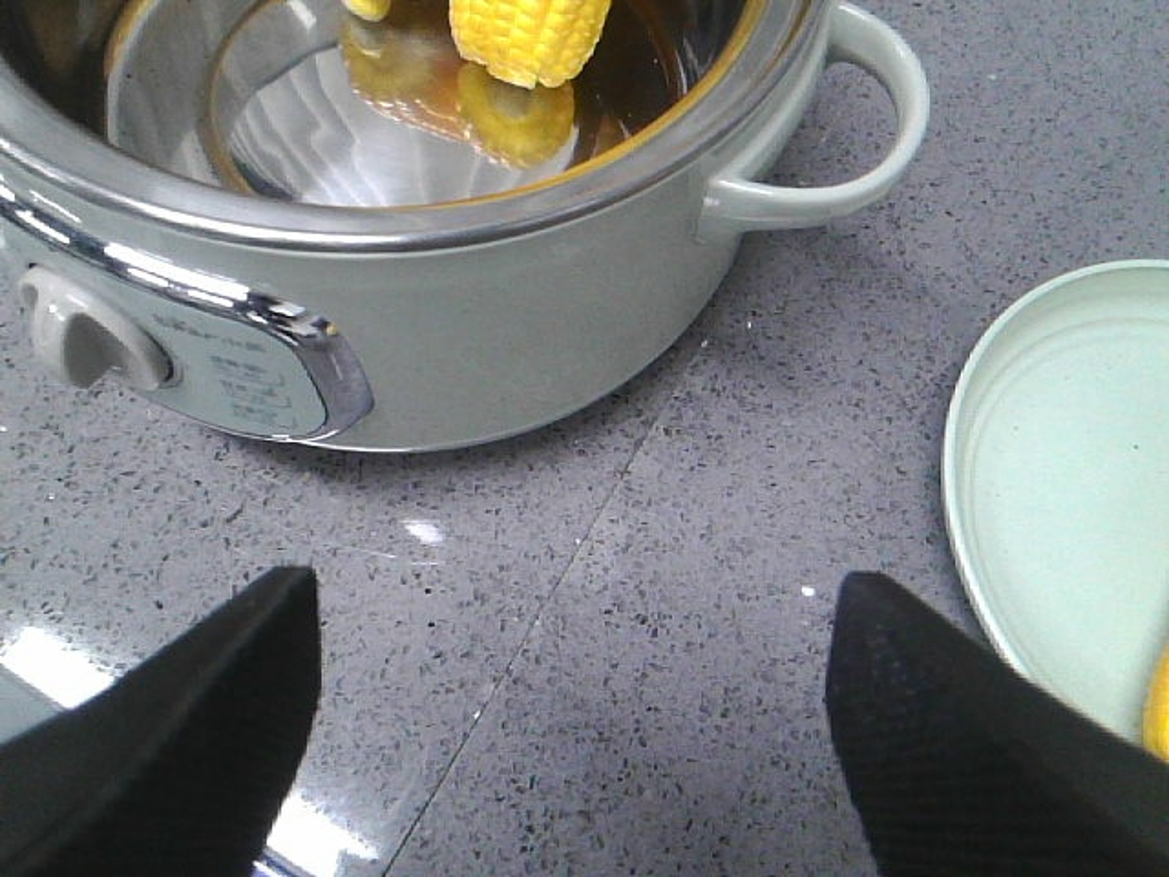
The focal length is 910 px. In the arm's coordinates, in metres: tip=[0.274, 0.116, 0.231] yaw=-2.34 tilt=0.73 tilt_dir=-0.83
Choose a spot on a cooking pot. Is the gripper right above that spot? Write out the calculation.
Cooking pot: pixel (477, 329)
Where the gripper would land: (542, 705)
Error right in the image: about -0.021 m
Error up in the image: about 0.082 m
Image right, in the arm's axes = (cos(yaw), sin(yaw)) = (cos(-2.34), sin(-2.34)) = (-0.696, -0.718)
Image up, in the arm's axes = (-sin(yaw), cos(yaw)) = (0.718, -0.696)
Move = error right * image right + error up * image up = -0.021 * (-0.696, -0.718) + 0.082 * (0.718, -0.696) = (0.073, -0.042) m
Goal = tip + move = (0.274, 0.116) + (0.073, -0.042) = (0.347, 0.074) m
Distance to move = sqrt(0.073^2 + (-0.042)^2) = 0.084 m
Lined up (within 0.02 m)? 0.084 >= 0.02, so no
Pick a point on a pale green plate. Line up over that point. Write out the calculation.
Pale green plate: pixel (1060, 475)
Where the gripper would land: (542, 705)
Error right in the image: about 0.183 m
Error up in the image: about 0.081 m
Image right, in the arm's axes = (cos(yaw), sin(yaw)) = (cos(-2.34), sin(-2.34)) = (-0.696, -0.718)
Image up, in the arm's axes = (-sin(yaw), cos(yaw)) = (0.718, -0.696)
Move = error right * image right + error up * image up = 0.183 * (-0.696, -0.718) + 0.081 * (0.718, -0.696) = (-0.069, -0.188) m
Goal = tip + move = (0.274, 0.116) + (-0.069, -0.188) = (0.205, -0.072) m
Distance to move = sqrt((-0.069)^2 + (-0.188)^2) = 0.200 m
Lined up before moving (within 0.02 m)? 0.200 >= 0.02, so no
